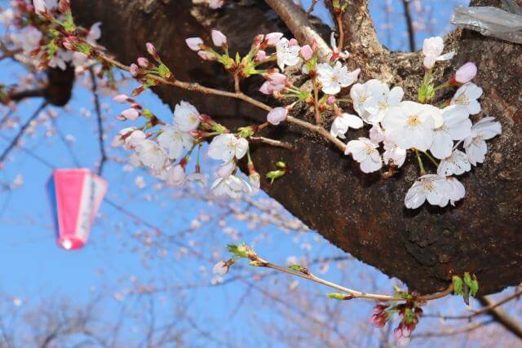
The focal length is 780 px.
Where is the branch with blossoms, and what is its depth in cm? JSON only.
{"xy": [382, 312], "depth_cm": 58.6}
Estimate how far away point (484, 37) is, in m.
0.553
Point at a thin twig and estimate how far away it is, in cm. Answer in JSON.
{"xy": [236, 96], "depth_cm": 56.5}
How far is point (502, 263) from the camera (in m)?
0.582
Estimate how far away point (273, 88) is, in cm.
54.8
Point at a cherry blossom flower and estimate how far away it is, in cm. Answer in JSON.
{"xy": [410, 125], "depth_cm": 49.8}
